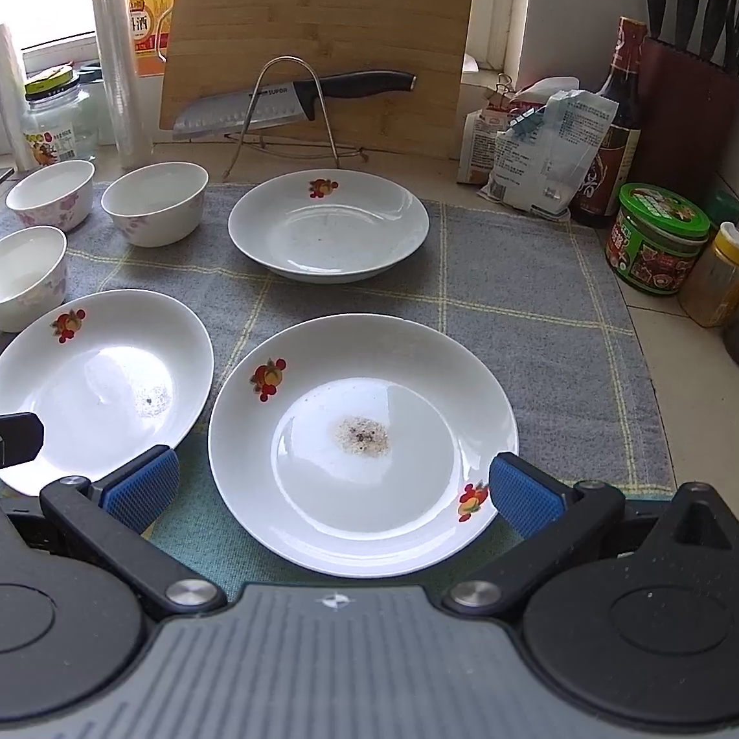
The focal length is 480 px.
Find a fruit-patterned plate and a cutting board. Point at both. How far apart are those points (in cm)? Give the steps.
Fruit-patterned plate: at (317, 225), depth ≈ 45.9 cm
Cutting board: at (346, 3), depth ≈ 42.5 cm
Offset across the image ≈ 25.1 cm
Depth offset = 45.9 - 42.5 = 3.4 cm
Total distance = sqrt(offset across the image^2 + depth offset^2) = sqrt(25.1^2 + 3.4^2) = 25.3 cm
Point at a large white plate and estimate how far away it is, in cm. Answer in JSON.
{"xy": [350, 471], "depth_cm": 28.1}
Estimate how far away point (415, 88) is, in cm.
44.8
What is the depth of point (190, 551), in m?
0.248
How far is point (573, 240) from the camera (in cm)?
46.3
